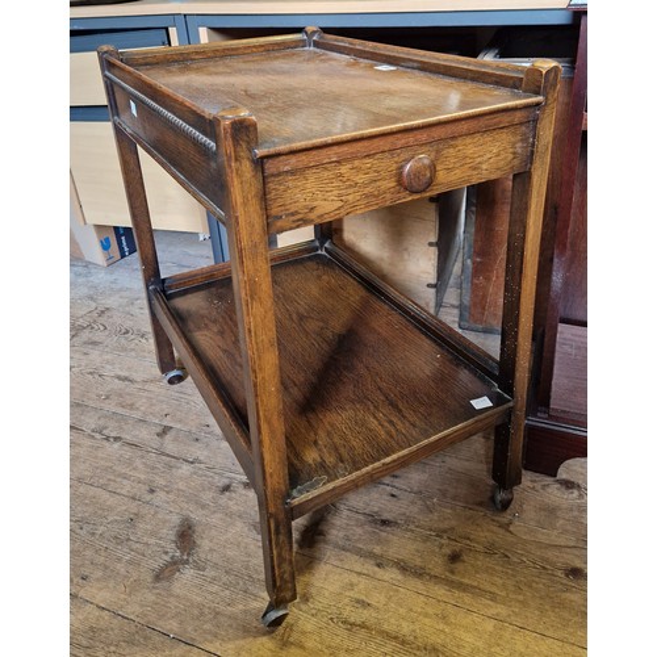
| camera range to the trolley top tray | 1.5 m |
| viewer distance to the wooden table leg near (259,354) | 1.3 m |
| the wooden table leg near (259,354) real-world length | 0.7 m |
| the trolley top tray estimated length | 0.6 m |
